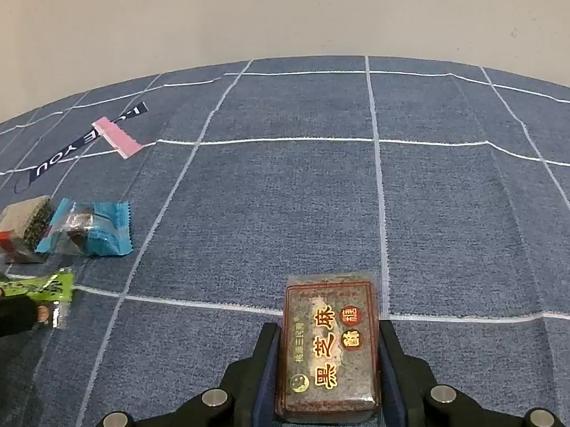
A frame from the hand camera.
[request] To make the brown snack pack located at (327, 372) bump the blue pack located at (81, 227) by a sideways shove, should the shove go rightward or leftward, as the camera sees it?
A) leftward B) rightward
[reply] A
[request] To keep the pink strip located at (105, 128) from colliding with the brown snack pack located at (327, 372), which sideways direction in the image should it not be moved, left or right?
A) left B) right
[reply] B
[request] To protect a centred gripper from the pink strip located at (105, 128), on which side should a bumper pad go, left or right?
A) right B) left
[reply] B
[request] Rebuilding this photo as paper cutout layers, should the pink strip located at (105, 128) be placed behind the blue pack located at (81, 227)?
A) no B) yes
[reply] B
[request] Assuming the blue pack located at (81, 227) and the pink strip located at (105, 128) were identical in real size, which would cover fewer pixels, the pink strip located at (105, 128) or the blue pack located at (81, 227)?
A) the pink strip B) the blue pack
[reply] A
